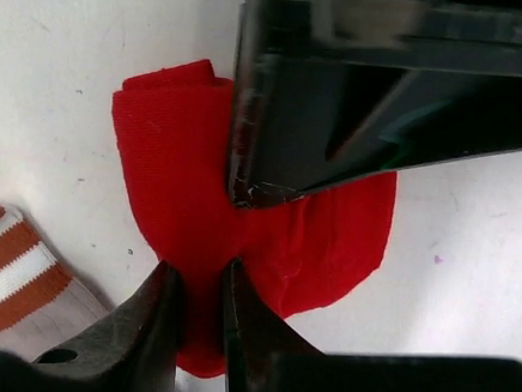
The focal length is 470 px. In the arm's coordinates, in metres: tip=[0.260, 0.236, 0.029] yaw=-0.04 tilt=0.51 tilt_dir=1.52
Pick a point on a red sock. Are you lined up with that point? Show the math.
Red sock: pixel (309, 248)
Going straight down, the gripper lands at: (202, 268)
Gap right in the image ≈ 0.035 m
Gap up in the image ≈ 0.003 m
Image right, in the arm's axes = (cos(yaw), sin(yaw)) = (cos(-0.04), sin(-0.04)) = (0.999, -0.040)
Image up, in the arm's axes = (-sin(yaw), cos(yaw)) = (0.040, 0.999)
Move = gap right × image right + gap up × image up = 0.035 × (0.999, -0.040) + 0.003 × (0.040, 0.999) = (0.035, 0.002) m
Goal = tip + move = (0.260, 0.236) + (0.035, 0.002) = (0.295, 0.238) m
Distance to move = √(0.035² + 0.002²) = 0.035 m
Lined up (within 0.02 m)? 0.035 ≥ 0.02, so no
